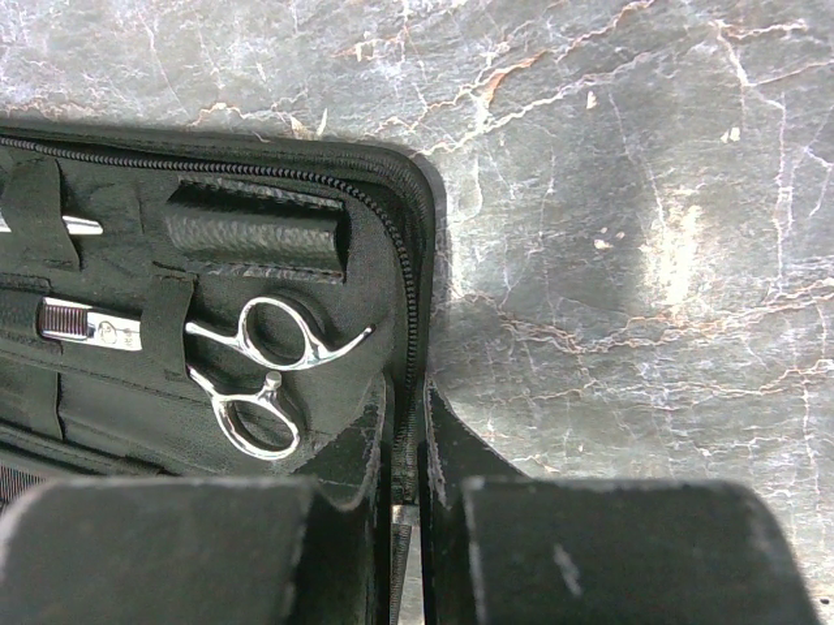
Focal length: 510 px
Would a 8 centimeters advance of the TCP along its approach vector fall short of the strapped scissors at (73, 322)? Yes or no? No.
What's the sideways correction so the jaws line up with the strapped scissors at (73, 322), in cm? 11.7 left
